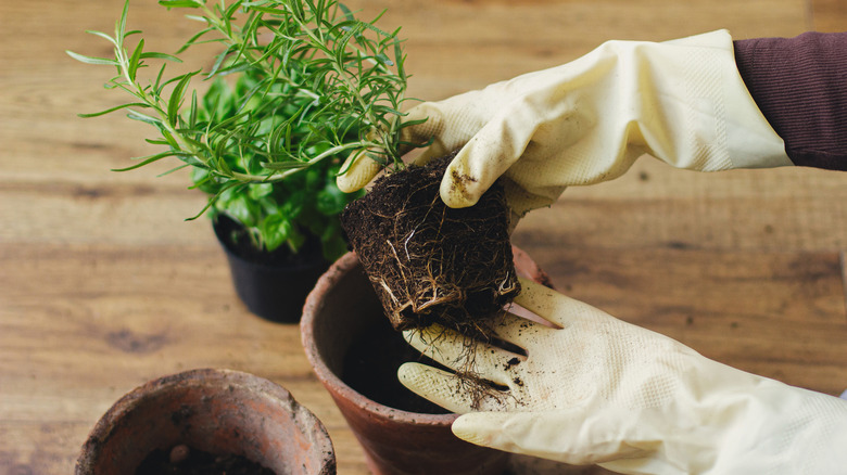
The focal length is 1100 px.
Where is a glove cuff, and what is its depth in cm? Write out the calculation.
Pixel: (724, 110)
Edge pixels: (693, 36), (748, 167)
Size in pixels = sqrt((748 - 693)**2 + (167 - 36)**2) = 142 px
Real size ~ 8.3 cm
Distance = focal length * real size / size in pixels = 1100 * 8.3 / 142 = 64.3 cm
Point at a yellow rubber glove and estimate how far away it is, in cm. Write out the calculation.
Pixel: (595, 122)
Edge pixels: (338, 180), (751, 99)
Size in pixels = sqrt((751 - 338)**2 + (180 - 99)**2) = 421 px
Real size ~ 24.9 cm
Distance = focal length * real size / size in pixels = 1100 * 24.9 / 421 = 65.1 cm
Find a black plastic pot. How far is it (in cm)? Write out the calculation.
Pixel: (270, 274)
Edge pixels: (213, 227), (305, 297)
Size in pixels = sqrt((305 - 213)**2 + (297 - 227)**2) = 116 px
Real size ~ 8.4 cm
Distance = focal length * real size / size in pixels = 1100 * 8.4 / 116 = 79.7 cm
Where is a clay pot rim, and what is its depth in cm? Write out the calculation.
Pixel: (197, 381)
Edge pixels: (97, 422), (305, 407)
Size in pixels = sqrt((305 - 97)**2 + (422 - 407)**2) = 209 px
Real size ~ 12.1 cm
Distance = focal length * real size / size in pixels = 1100 * 12.1 / 209 = 63.7 cm
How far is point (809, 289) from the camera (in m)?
0.826
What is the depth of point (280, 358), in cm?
80.8
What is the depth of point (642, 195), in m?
0.895
